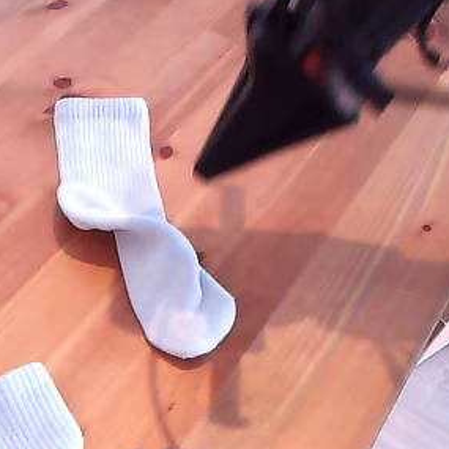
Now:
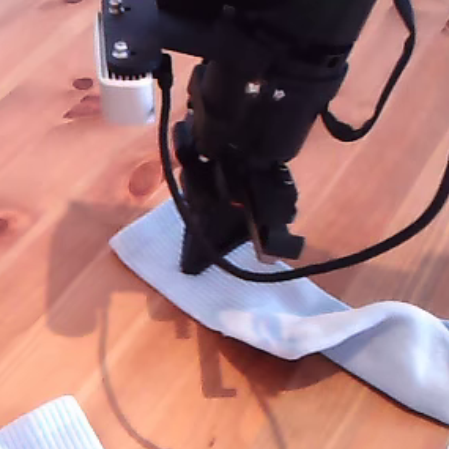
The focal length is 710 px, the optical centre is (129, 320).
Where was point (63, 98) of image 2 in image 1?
[44, 96]
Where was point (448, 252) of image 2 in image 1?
[399, 238]
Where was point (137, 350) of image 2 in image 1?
[104, 324]
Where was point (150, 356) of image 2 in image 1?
[116, 330]
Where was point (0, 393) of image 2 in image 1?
out of view
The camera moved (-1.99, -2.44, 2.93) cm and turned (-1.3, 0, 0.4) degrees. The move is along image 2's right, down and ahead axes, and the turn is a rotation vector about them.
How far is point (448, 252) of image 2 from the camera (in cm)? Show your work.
Match in image 1: (399, 238)
Lens distortion: small
Corrected for the turn = (399, 238) rotated by (1.3, 0, -0.4) degrees = (399, 220)
Shift in x = 399 − 448 = -49 px
Pixels from centre = 399 − 129 = 270 px
Depth = (focal length × move right − pixels from centre × move ahead) / shift = (710 × (-1.99) − 270 × 2.93) / (-49) = (-1412.9 − 791.1) / (-49) = -2204 / (-49) = 45.0 cm
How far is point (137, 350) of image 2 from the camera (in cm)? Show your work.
Match in image 1: (104, 324)
Lens distortion: small
Corrected for the turn = (104, 324) rotated by (1.3, 0, -0.4) degrees = (104, 308)
Shift in y = 308 − 350 = -42 px
Pixels from centre = 308 − 320 = -12 px
Depth = (focal length × move down − pixels from centre × move ahead) / shift = (710 × (-2.44) − (-12) × 2.93) / (-42) = (-1732.4 − (-35.16)) / (-42) = -1697.24 / (-42) = 40.4 cm
